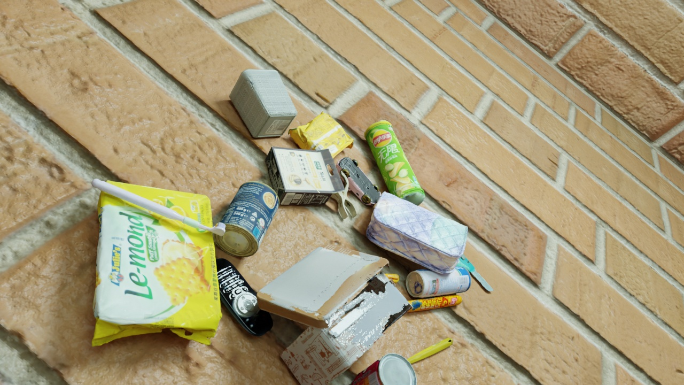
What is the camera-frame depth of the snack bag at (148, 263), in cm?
68.6
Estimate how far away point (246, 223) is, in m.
0.771
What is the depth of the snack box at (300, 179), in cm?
95.8
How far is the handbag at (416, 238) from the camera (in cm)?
97.9
